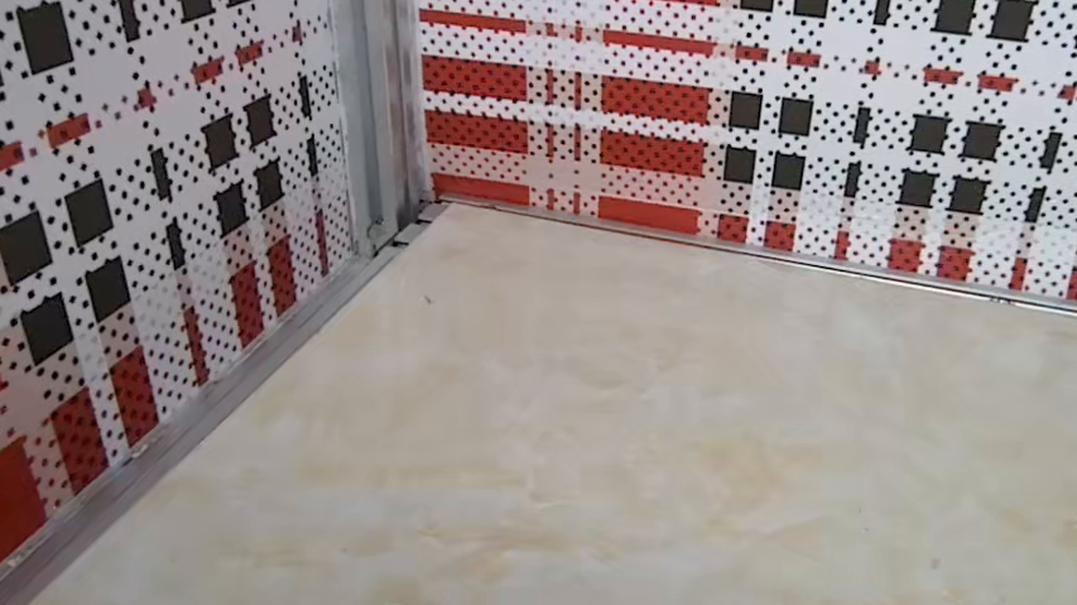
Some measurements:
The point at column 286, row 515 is 0 centimetres above the table.
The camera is 23 centimetres above the table.
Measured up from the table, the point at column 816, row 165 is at 4 centimetres.
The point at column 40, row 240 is 8 centimetres above the table.
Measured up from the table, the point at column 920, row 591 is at 0 centimetres.
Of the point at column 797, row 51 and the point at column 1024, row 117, the point at column 1024, row 117 is lower.
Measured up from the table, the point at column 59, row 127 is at 11 centimetres.
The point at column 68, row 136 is 11 centimetres above the table.
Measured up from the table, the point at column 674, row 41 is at 11 centimetres.
